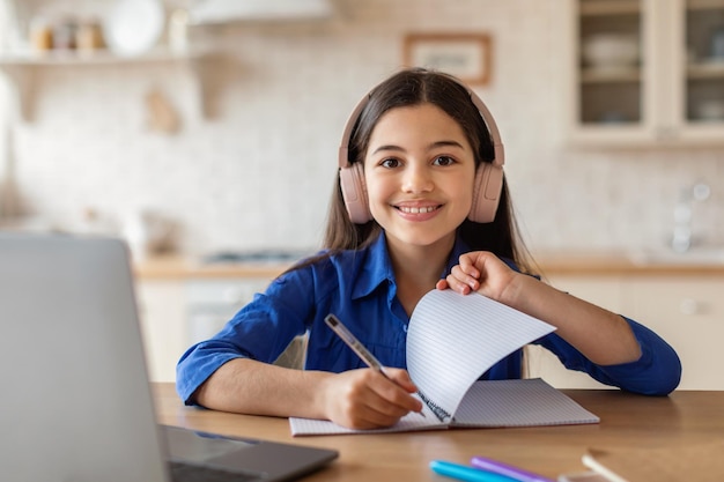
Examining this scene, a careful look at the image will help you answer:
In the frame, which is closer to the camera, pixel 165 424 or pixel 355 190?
pixel 165 424

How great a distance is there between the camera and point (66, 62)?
12.8ft

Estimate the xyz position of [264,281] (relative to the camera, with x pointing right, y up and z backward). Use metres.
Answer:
(-0.36, -0.15, -3.30)

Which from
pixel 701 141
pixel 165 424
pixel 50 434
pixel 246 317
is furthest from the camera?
pixel 701 141

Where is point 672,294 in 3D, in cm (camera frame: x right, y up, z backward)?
(109, -19, -318)

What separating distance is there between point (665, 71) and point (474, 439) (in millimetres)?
2771

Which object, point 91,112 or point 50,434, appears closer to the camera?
point 50,434

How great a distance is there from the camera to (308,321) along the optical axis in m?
1.57

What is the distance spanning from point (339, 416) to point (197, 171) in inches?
119

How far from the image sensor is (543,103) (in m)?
3.77

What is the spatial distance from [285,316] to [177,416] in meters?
0.35

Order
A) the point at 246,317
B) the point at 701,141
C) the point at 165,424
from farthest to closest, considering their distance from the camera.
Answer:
the point at 701,141 > the point at 246,317 > the point at 165,424

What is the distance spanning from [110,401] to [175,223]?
3.31 m

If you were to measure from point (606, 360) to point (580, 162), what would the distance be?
2565mm

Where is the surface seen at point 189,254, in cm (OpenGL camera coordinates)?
(-74, -6, -390)

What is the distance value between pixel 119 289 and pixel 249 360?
52 centimetres

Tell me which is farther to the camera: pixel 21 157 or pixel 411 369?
pixel 21 157

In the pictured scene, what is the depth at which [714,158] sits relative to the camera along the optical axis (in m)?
3.70

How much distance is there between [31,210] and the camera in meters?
4.10

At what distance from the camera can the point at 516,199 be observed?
12.5 feet

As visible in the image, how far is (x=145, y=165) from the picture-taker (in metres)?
4.01

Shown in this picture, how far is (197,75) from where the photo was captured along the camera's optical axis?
3832 mm

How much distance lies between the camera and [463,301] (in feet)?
4.19
